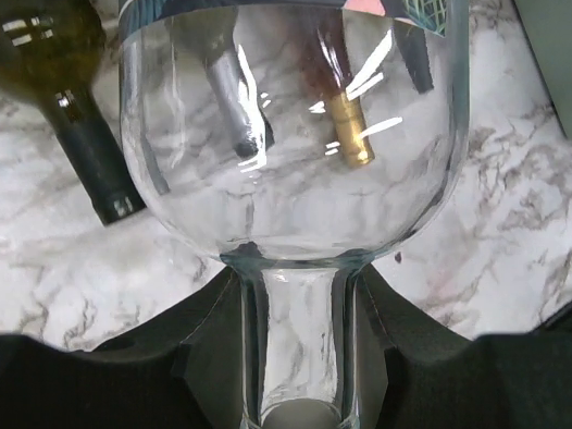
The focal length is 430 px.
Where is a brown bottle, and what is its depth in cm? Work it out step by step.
Location: (316, 29)
Opposite edges: (312, 7), (348, 164)
Size in the image = √((348 − 312)² + (164 − 7)²) = 161 px
Actual size ≈ 3.0 cm
Distance from the camera = focal length × actual size / size in the image = 430 × 3.0 / 161 = 8.0 cm
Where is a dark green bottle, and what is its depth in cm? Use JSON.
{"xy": [37, 34], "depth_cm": 21.7}
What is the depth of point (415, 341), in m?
0.07
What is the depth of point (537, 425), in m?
0.03
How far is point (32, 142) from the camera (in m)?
0.27
